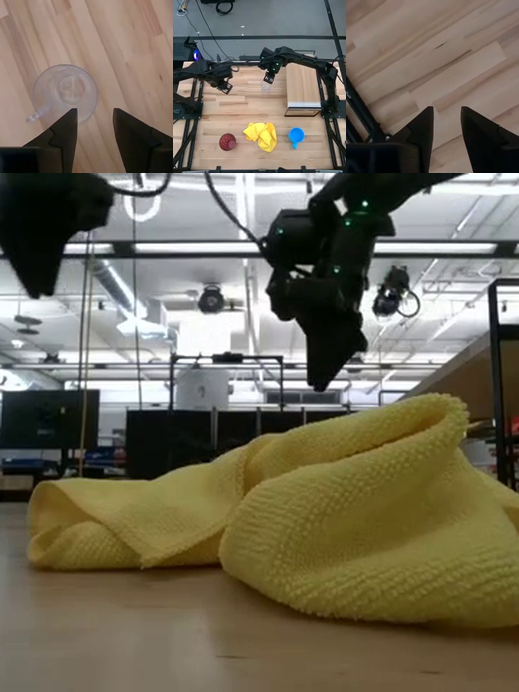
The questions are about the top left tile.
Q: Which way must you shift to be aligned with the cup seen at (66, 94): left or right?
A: left
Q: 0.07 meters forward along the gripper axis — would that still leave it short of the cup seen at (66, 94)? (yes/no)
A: yes
